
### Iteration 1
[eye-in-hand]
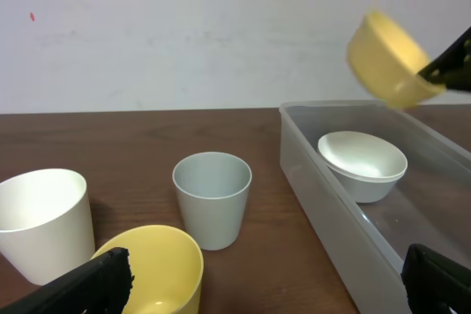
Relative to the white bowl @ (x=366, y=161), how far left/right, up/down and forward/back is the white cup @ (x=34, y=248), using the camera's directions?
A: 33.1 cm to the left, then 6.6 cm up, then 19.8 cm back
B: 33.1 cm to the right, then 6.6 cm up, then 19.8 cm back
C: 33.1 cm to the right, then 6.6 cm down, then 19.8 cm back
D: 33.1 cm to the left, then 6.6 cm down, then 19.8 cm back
D

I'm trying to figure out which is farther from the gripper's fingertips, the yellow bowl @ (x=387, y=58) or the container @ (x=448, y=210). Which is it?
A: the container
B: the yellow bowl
A

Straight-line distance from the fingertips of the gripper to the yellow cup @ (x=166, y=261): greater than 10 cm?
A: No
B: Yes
B


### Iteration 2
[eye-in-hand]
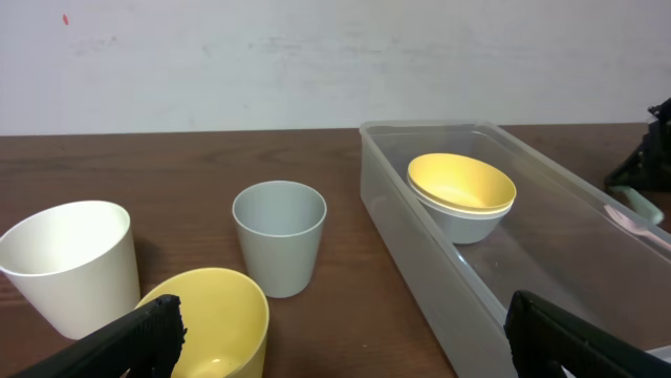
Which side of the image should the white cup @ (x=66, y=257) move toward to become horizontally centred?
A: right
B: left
A


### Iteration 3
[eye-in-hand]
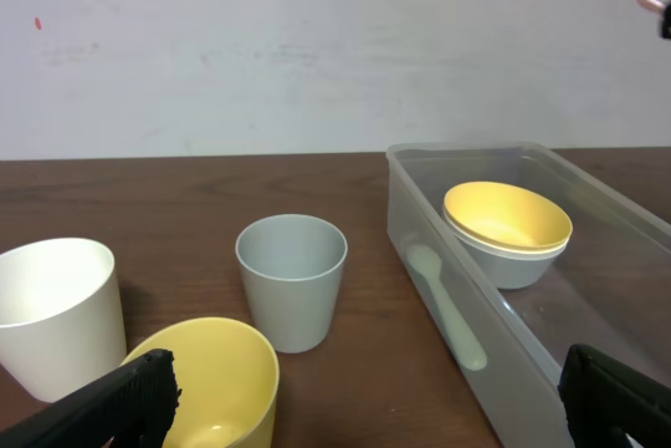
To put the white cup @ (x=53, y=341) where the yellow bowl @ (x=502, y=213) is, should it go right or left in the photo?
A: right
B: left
A

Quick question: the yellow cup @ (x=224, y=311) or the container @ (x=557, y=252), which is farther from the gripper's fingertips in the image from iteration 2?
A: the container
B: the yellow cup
A

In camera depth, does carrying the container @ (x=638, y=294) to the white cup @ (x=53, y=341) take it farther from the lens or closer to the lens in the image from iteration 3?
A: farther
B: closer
B

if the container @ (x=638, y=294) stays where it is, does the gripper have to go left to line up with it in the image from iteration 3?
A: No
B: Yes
A

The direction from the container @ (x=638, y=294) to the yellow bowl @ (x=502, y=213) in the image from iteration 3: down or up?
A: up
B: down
A

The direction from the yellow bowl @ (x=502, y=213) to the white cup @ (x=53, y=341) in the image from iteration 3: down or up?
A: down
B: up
A

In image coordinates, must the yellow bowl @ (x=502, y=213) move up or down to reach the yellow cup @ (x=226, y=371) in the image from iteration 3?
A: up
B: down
B

